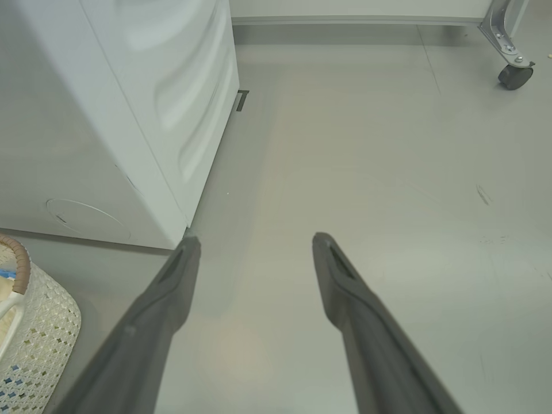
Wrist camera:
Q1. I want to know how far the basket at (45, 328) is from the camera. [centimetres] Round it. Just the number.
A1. 28

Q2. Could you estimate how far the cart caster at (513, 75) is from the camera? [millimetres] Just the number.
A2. 608

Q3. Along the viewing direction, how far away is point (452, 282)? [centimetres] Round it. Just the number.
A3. 39

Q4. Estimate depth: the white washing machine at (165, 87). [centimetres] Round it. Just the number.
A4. 31

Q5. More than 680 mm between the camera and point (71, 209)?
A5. No.

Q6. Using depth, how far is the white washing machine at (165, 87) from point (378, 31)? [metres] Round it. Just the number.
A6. 0.73

